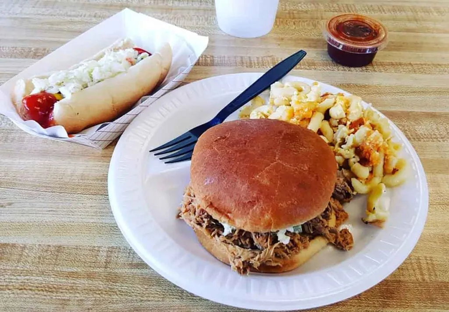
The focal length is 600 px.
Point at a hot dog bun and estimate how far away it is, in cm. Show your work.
Pixel: (104, 92)
Edge pixels: (24, 118), (169, 66)
Span in the image = √((169 - 24)² + (118 - 66)²) = 154 px
Real span ≈ 13.3 cm
Distance from the camera = focal length × real span / span in the image = 600 × 13.3 / 154 = 51.8 cm
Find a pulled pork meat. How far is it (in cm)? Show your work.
Pixel: (265, 242)
Edge pixels: (179, 216), (353, 240)
Span in the image = √((353 - 179)² + (240 - 216)²) = 176 px
Real span ≈ 12.1 cm
Distance from the camera = focal length × real span / span in the image = 600 × 12.1 / 176 = 41.2 cm
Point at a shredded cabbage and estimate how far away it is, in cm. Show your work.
Pixel: (88, 72)
Edge pixels: (31, 92), (147, 54)
Span in the image = √((147 - 31)² + (92 - 54)²) = 122 px
Real span ≈ 10.7 cm
Distance from the camera = focal length × real span / span in the image = 600 × 10.7 / 122 = 52.6 cm
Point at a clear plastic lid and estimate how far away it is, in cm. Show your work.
Pixel: (355, 33)
Edge pixels: (323, 29), (387, 38)
Span in the image = √((387 - 323)² + (38 - 29)²) = 65 px
Real span ≈ 6.4 cm
Distance from the camera = focal length × real span / span in the image = 600 × 6.4 / 65 = 59.1 cm
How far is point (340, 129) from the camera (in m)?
0.476
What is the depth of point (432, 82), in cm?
59.3
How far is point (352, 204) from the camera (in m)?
0.463
